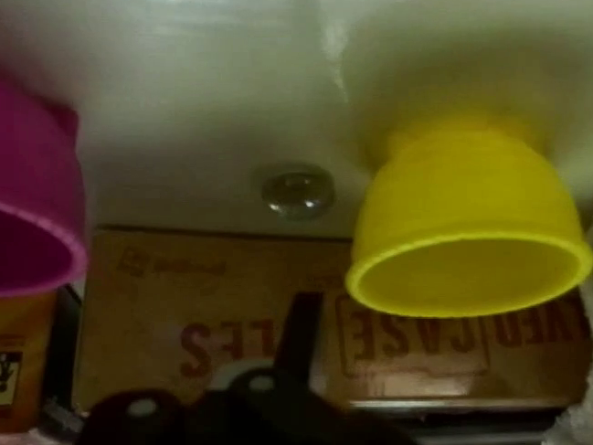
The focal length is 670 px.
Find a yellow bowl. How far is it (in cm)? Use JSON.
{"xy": [514, 255], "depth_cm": 17.7}
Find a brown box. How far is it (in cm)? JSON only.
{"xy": [190, 291], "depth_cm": 18.7}
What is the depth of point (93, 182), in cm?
17.2
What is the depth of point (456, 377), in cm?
20.7
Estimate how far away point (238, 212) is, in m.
0.190
